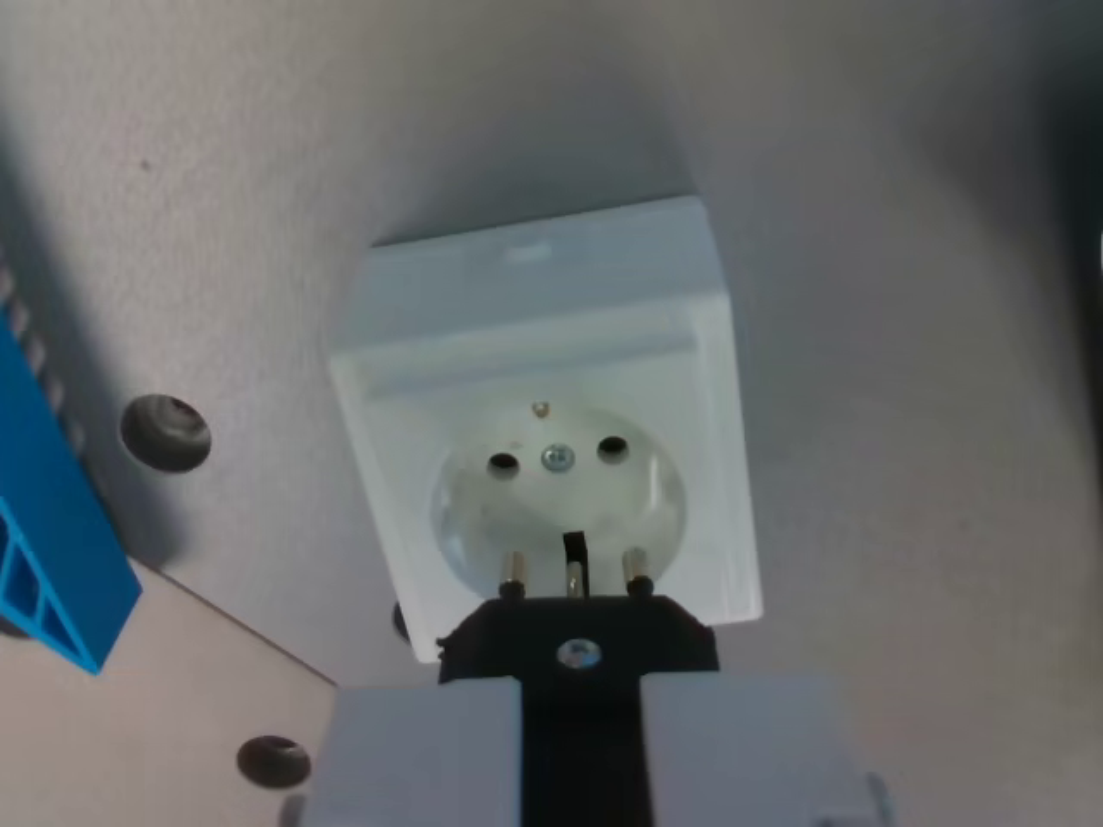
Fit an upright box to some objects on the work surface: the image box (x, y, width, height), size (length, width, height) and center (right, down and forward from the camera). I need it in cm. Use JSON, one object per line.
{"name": "white power socket", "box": [329, 198, 433, 464], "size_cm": [5.7, 5.6, 4.9], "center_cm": [0.1, 0.1, 18.2]}

